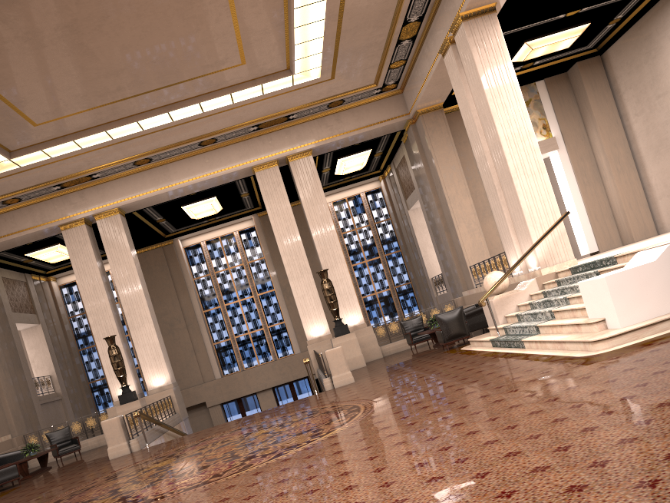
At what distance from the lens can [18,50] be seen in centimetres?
1202

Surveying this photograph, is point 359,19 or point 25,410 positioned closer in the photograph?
point 359,19

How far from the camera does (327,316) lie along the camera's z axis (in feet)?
85.6

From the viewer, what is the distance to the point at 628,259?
1050 centimetres

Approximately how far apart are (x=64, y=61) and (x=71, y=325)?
616 inches

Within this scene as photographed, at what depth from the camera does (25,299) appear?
76.0 ft

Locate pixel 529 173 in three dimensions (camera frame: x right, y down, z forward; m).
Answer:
(3.81, -1.50, 13.54)

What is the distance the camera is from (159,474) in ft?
29.9

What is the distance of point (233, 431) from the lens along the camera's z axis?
11.8 m

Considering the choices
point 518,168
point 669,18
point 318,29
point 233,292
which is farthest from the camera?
point 233,292

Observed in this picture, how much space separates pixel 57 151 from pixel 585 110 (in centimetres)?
1451

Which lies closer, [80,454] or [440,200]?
[80,454]

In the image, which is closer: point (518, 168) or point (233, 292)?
point (518, 168)

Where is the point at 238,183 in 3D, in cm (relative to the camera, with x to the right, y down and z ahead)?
(-307, -214, 2170)

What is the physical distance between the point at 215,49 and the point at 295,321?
44.3 ft

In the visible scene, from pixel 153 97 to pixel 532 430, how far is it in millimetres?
12979

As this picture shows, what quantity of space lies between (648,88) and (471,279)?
666 cm

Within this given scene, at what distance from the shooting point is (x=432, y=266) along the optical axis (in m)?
24.6

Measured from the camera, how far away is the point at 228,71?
1566 cm

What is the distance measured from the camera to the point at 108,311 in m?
19.1

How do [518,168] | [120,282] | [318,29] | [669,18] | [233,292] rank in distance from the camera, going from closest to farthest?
[518,168]
[318,29]
[669,18]
[120,282]
[233,292]

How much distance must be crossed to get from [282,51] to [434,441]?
11.7m

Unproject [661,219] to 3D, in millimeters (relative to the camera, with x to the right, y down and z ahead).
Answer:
(9109, -872, 19248)
